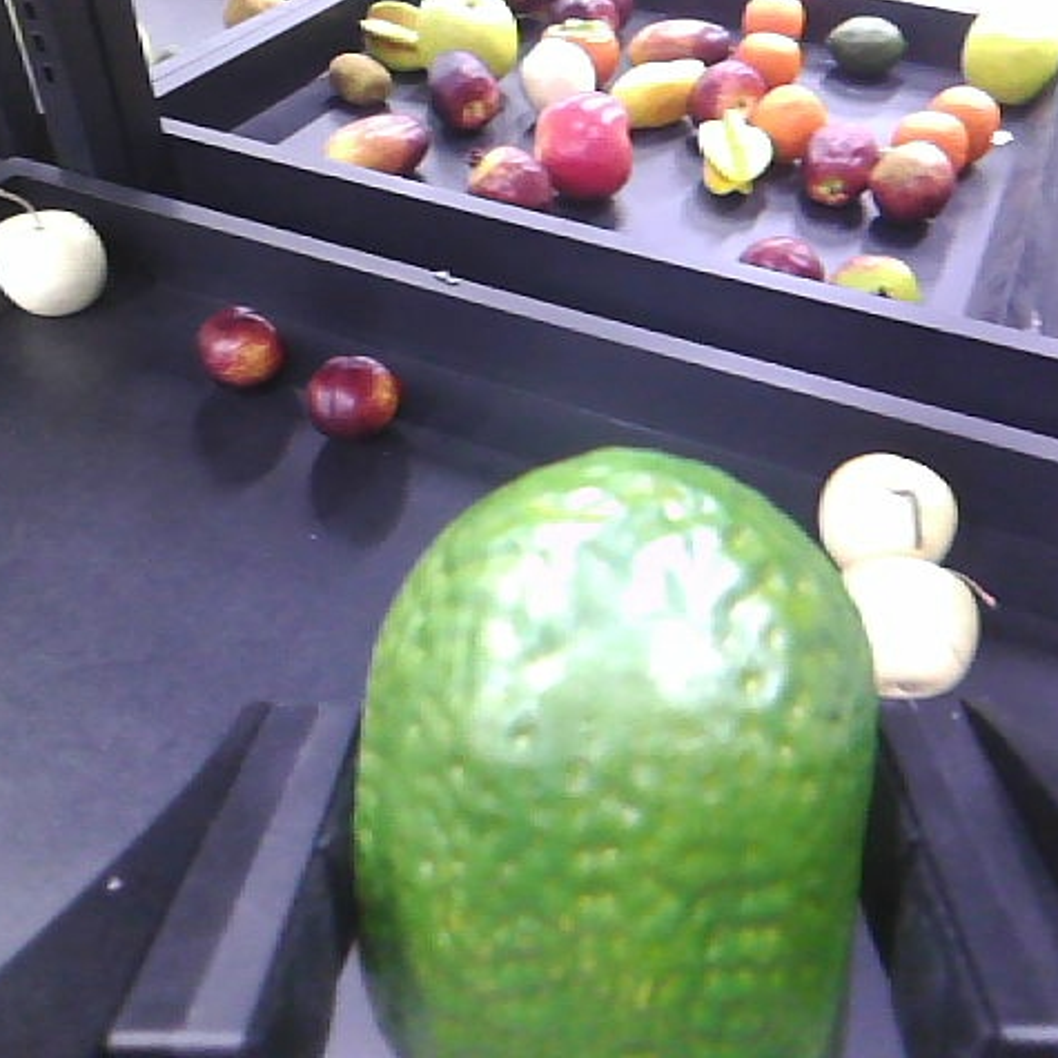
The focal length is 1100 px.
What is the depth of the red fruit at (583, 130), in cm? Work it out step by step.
Real size ~ 9.5 cm
Edges: (583, 94), (583, 199)
Apparent size = 199 - 94 = 105 px
Distance from the camera = focal length * real size / apparent size = 1100 * 9.5 / 105 = 99.5 cm
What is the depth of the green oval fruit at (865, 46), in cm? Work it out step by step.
Real size ~ 9.1 cm
Edges: (827, 46), (905, 46)
Apparent size = 905 - 827 = 78 px
Distance from the camera = focal length * real size / apparent size = 1100 * 9.1 / 78 = 128.3 cm
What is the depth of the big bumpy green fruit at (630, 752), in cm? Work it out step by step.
Real size ~ 5.3 cm
Edges: (361, 752), (872, 752)
Apparent size = 872 - 361 = 511 px
Distance from the camera = focal length * real size / apparent size = 1100 * 5.3 / 511 = 11.4 cm
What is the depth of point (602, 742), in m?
0.10
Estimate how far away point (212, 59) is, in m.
1.12
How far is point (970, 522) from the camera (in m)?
0.76
